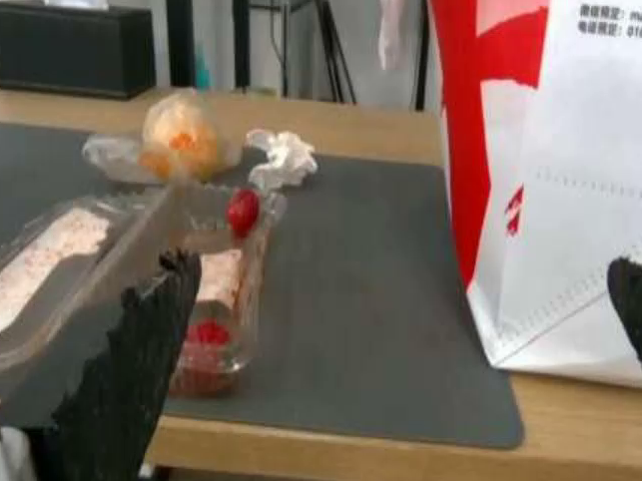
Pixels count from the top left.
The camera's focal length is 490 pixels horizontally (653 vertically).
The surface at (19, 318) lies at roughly 32.3 centimeters from the camera.
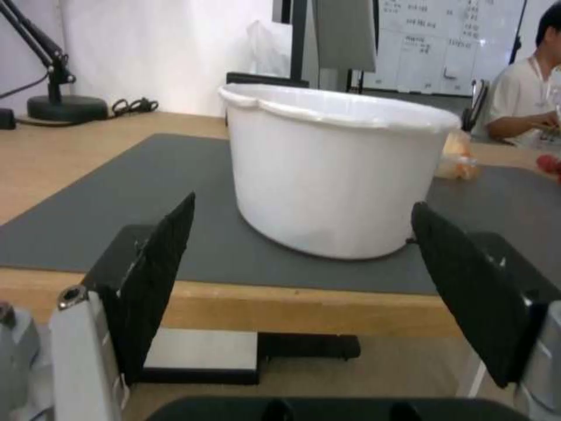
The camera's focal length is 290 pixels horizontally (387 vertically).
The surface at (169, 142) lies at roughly 51.0 centimeters from the camera.
